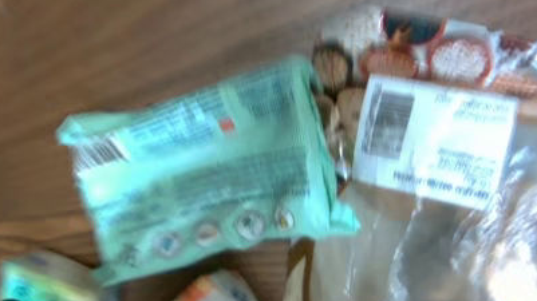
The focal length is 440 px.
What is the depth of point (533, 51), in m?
0.144
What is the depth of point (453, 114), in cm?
14.7
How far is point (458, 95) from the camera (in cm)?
14.9
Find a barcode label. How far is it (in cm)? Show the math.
Pixel: (385, 131)
Endpoints: (379, 155), (395, 94)
Apparent size = √((395 - 379)² + (155 - 94)²) = 63 px
Physical size ≈ 2.3 cm
Distance from the camera = focal length × physical size / apparent size = 440 × 2.3 / 63 = 16.1 cm
